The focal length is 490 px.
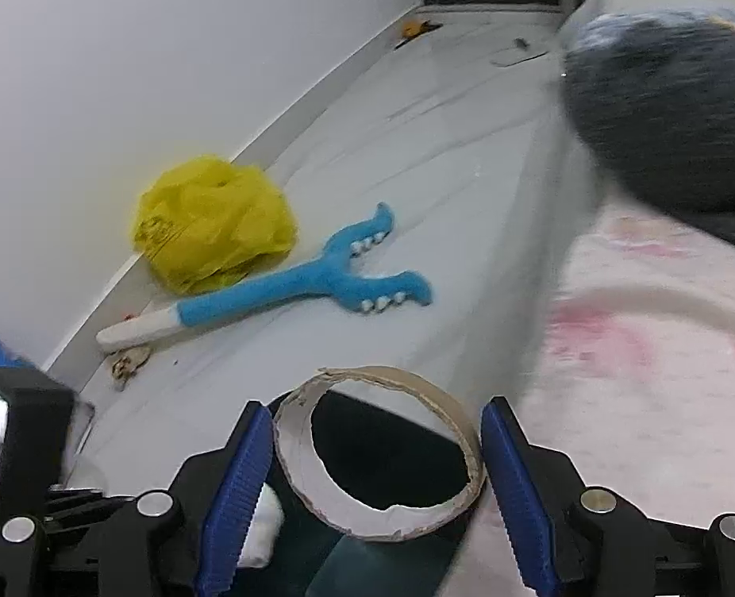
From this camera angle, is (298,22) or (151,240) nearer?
(151,240)

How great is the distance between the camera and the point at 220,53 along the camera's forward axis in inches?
41.99

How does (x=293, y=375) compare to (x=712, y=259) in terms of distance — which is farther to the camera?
(x=293, y=375)

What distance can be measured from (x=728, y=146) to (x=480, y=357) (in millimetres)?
576

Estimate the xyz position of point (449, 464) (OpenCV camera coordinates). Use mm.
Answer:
(68, 139, 386)

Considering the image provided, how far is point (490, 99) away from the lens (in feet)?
4.37

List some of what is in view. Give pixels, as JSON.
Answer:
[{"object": "cardboard tape ring", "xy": [378, 453]}]

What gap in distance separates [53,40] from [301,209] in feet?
2.23

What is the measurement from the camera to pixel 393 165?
1180 mm

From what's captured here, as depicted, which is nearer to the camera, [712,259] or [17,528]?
[17,528]

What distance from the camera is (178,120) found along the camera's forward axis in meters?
1.01

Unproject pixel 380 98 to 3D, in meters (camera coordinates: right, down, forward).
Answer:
(0.041, -0.640, 1.477)

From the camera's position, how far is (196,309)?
2.848 feet

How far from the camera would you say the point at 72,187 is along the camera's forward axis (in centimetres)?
80.8

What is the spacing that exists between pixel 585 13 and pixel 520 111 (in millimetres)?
348

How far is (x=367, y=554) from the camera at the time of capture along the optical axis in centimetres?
56.2

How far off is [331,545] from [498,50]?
5.490 ft

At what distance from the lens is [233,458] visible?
0.10 m
